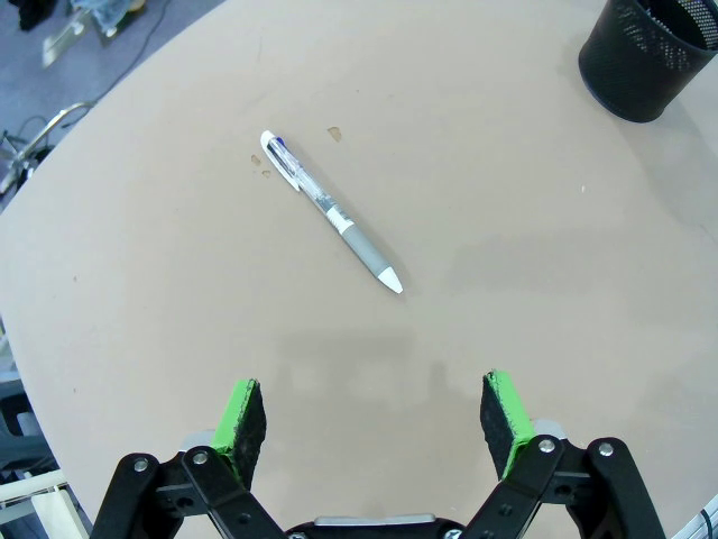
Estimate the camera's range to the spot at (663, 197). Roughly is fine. about 22 cm
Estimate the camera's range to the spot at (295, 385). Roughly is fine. about 24 cm
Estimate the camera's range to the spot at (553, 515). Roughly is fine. about 21 cm
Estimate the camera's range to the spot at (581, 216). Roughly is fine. about 23 cm
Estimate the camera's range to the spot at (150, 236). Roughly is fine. about 27 cm
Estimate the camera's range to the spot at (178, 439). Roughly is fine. about 25 cm
